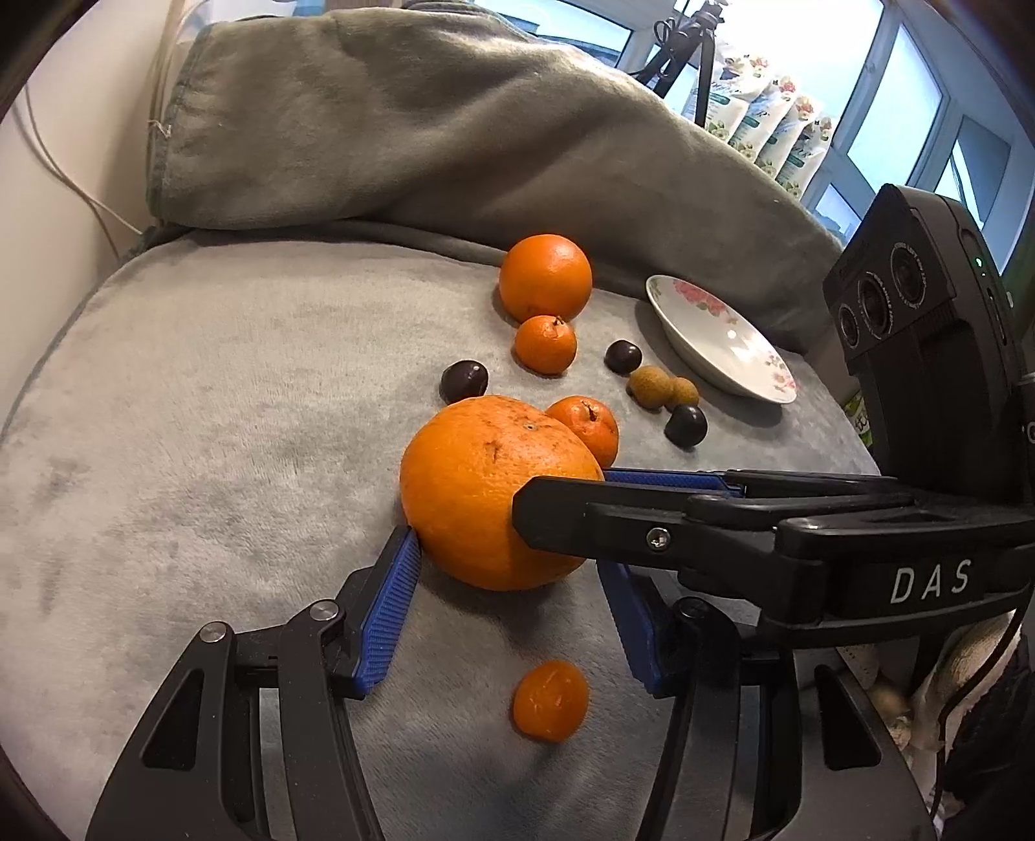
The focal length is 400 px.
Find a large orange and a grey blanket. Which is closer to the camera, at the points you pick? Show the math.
Large orange: pixel (469, 459), depth ≈ 10.9 cm
Grey blanket: pixel (440, 121), depth ≈ 21.6 cm
Compare the depths: 10.9 < 21.6
Closer: large orange
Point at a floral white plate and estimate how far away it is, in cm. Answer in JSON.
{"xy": [709, 334], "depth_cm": 36.4}
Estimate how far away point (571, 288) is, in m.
0.239
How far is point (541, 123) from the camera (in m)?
0.228
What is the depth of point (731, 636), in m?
0.064
